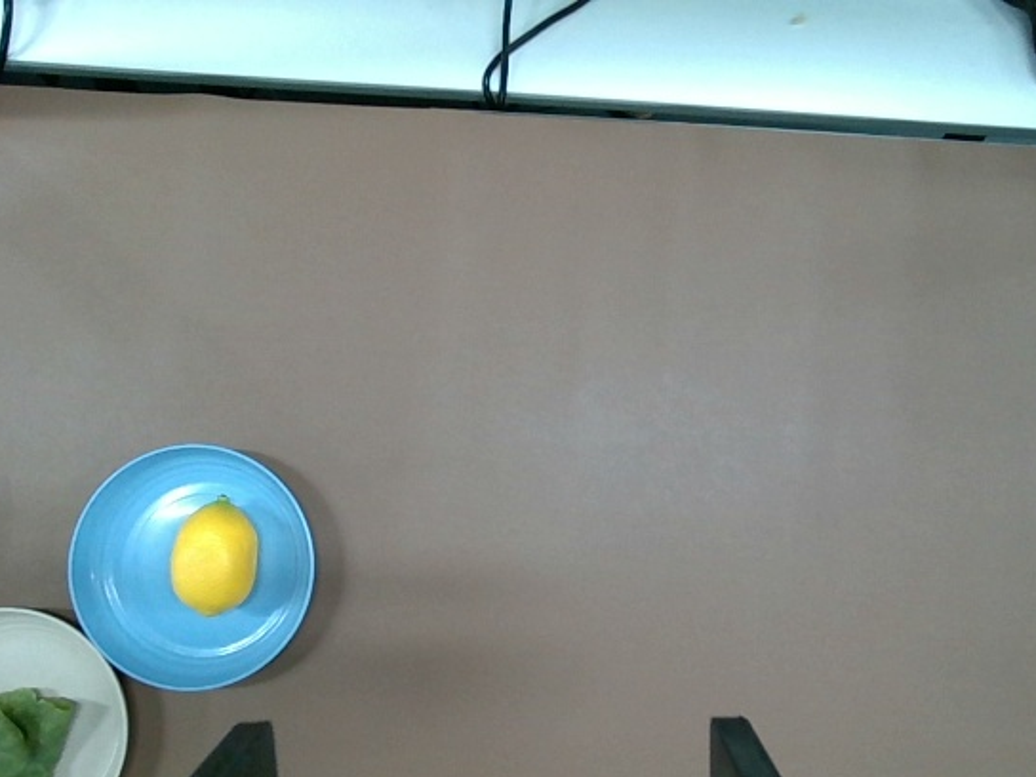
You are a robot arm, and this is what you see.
**Question:** How much does the lemon measure along its longest side? Tell me briefly.
**Answer:** I'd guess 8.7 centimeters.

**Question:** What's the length of the vector from the beige plate near (27, 644) to the lemon near (214, 560)? Tell me briefly.
**Answer:** About 20.0 centimeters.

**Question:** Estimate the distance that separates the lettuce near (16, 758) and the blue plate near (130, 572). Tell me briefly.
**Answer:** About 16.5 centimeters.

